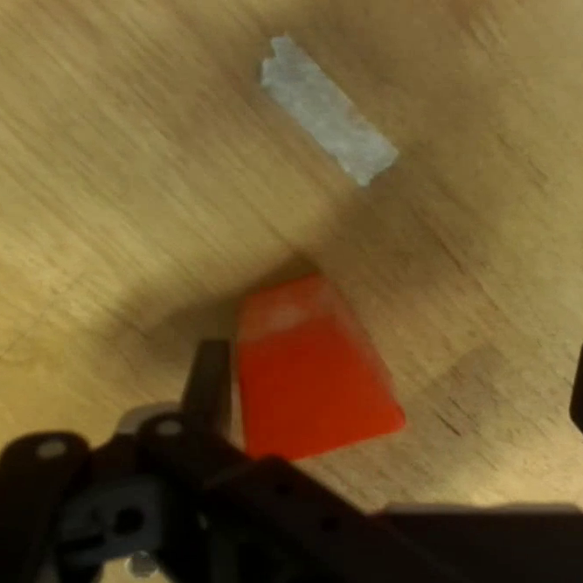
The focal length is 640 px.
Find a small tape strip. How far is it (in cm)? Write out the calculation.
Position in the image: (329, 110)
Edge pixels: (270, 55), (381, 172)
Size in pixels = sqrt((381 - 270)**2 + (172 - 55)**2) = 161 px
Real size ~ 4.1 cm
Depth = focal length * real size / size in pixels = 640 * 4.1 / 161 = 16.3 cm
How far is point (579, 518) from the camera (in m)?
0.09
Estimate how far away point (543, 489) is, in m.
0.21
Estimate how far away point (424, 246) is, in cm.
17.8
